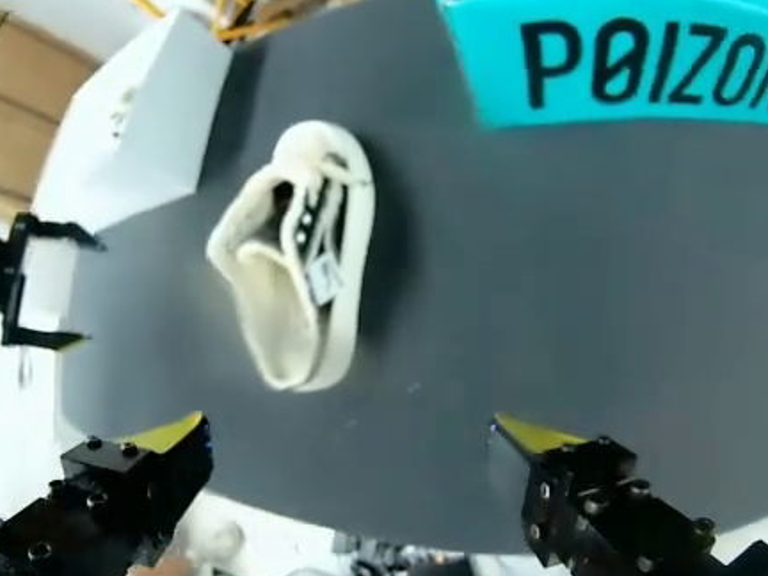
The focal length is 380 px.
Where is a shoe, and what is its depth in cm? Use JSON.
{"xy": [288, 244], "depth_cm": 26.4}
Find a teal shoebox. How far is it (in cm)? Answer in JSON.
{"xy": [569, 34], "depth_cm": 18.6}
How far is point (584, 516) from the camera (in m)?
0.05
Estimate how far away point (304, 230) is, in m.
0.28
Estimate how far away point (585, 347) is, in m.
0.25
